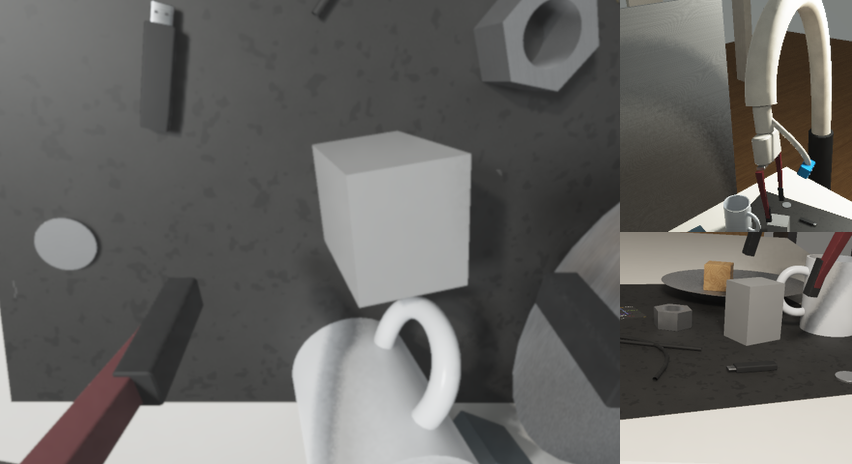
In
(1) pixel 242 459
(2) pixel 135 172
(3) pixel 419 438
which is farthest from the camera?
(1) pixel 242 459

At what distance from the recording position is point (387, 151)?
135mm

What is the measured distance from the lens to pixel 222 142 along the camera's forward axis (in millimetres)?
163

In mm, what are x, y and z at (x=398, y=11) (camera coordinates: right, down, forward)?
(36, -90, 155)

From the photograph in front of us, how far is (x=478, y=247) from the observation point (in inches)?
7.98

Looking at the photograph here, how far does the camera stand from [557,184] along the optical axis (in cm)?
19.6

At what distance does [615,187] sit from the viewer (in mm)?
203

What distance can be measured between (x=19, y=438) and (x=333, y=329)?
6.84 inches

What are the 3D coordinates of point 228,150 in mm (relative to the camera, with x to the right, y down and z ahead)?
(-35, -35, 164)

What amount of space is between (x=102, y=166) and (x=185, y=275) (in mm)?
59

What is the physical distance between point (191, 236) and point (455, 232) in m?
0.114

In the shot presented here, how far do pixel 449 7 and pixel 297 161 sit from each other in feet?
0.292

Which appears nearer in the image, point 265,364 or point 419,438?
point 419,438

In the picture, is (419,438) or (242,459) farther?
(242,459)

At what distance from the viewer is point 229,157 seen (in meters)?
0.165

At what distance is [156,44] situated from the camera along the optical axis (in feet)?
0.462

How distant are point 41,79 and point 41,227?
0.194 ft

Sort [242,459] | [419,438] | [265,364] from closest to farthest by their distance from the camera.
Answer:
[419,438] < [265,364] < [242,459]

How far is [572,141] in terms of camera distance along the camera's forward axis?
7.44 inches

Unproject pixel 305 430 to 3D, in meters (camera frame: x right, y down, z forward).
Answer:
(-0.002, 0.089, 0.171)

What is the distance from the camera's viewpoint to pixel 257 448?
230mm

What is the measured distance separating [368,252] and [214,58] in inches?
3.86
